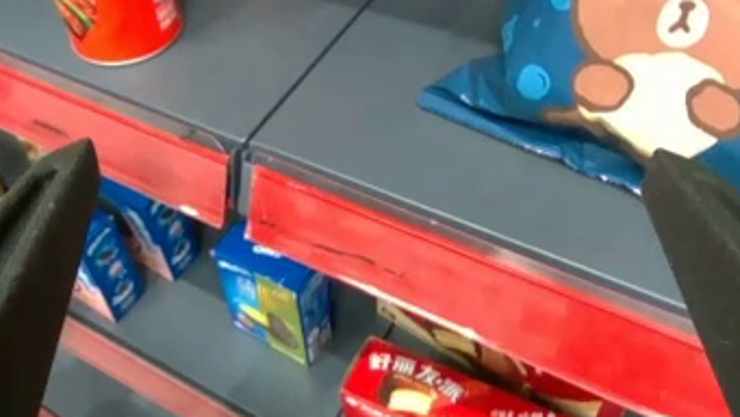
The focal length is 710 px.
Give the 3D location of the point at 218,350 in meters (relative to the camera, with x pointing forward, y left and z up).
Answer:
(0.731, 0.155, -0.145)

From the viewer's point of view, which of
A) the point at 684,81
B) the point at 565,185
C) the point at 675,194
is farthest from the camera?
the point at 565,185

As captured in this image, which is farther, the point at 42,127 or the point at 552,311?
the point at 42,127

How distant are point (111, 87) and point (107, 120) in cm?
1.9

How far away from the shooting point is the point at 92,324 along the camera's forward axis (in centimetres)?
76.0

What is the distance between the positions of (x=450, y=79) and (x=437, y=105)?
1.4cm

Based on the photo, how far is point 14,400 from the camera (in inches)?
3.49

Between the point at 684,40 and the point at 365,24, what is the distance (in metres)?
0.19

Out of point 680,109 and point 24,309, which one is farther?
point 680,109

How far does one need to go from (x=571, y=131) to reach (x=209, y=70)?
195 millimetres

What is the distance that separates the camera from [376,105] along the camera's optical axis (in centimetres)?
36.5

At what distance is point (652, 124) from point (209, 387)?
0.55 meters

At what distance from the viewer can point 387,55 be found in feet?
1.28

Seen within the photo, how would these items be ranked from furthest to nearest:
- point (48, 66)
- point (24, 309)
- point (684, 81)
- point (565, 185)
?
point (48, 66)
point (565, 185)
point (684, 81)
point (24, 309)

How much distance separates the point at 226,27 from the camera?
411 mm

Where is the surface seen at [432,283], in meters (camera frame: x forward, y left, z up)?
(0.325, -0.028, -0.033)

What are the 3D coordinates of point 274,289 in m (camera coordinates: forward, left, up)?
(0.636, 0.085, -0.071)

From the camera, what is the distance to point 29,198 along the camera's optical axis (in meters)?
0.10

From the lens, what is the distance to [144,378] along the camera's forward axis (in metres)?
0.76

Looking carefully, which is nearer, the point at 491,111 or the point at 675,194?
the point at 675,194

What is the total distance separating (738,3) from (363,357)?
1.363 ft

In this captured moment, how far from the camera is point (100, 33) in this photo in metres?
0.38

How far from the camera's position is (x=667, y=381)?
0.29m
